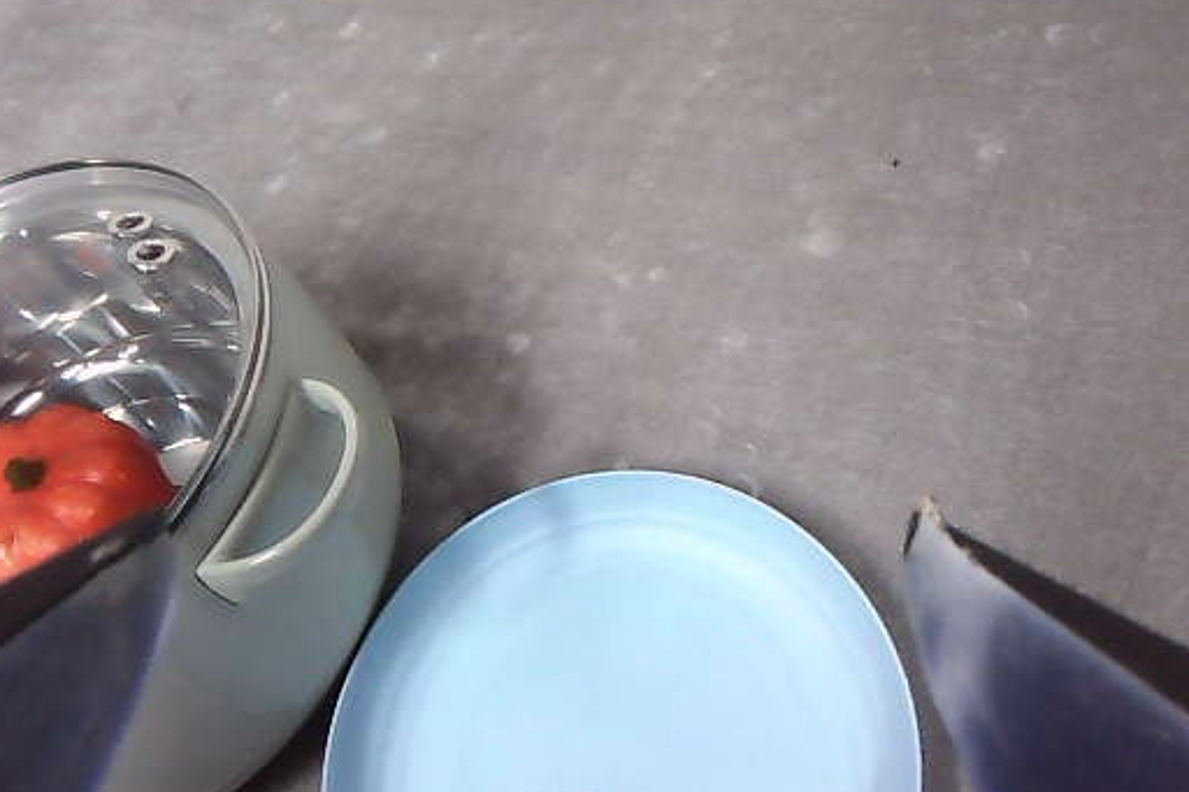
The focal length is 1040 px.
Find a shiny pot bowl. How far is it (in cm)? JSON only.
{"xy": [131, 303], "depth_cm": 44.7}
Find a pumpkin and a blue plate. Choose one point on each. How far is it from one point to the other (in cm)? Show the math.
Pumpkin: at (63, 472), depth ≈ 37.5 cm
Blue plate: at (635, 651), depth ≈ 38.5 cm
Offset across the image ≈ 21.6 cm
Depth offset = 38.5 - 37.5 = 1.0 cm
Straight-line distance = sqrt(offset across the image^2 + depth offset^2) = sqrt(21.6^2 + 1.0^2) = 21.6 cm
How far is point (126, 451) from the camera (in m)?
0.39
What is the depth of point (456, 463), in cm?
45.7
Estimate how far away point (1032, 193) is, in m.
0.45
